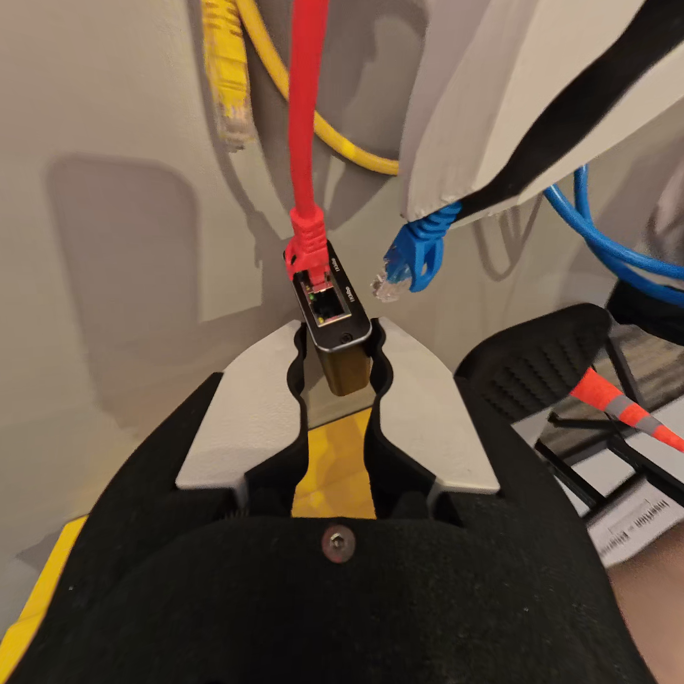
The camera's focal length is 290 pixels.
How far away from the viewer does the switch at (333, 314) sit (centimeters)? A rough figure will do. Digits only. 11
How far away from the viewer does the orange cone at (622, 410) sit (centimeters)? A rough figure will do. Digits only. 136
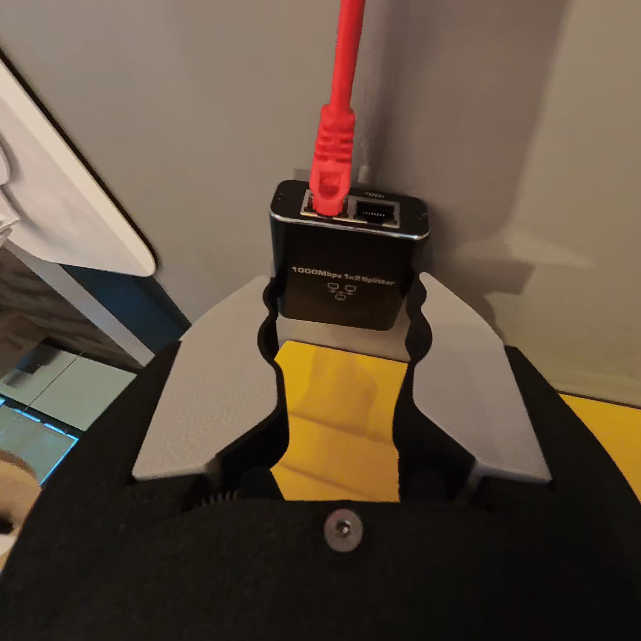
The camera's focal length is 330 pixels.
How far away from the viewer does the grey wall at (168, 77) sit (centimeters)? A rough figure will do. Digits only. 12
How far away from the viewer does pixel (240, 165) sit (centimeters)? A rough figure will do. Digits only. 13
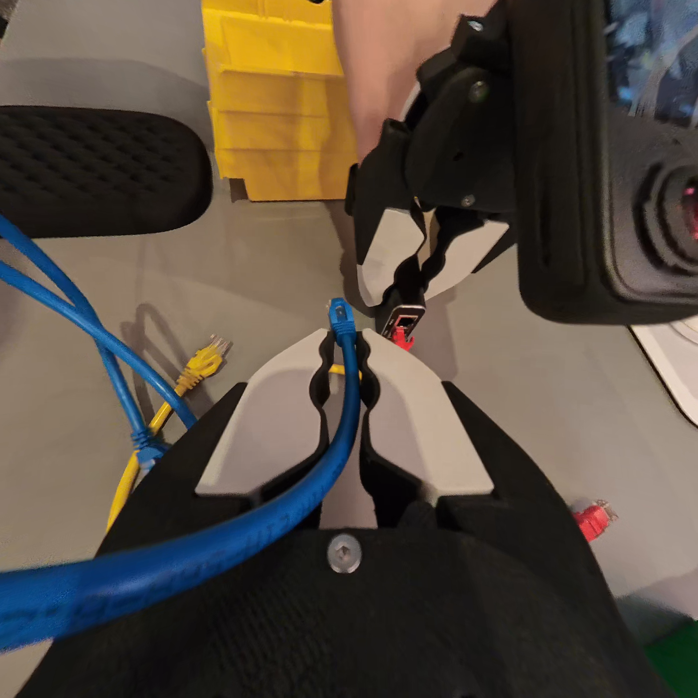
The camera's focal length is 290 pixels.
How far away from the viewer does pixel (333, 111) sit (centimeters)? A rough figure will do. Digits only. 20
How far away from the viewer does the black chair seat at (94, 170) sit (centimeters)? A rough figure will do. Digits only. 22
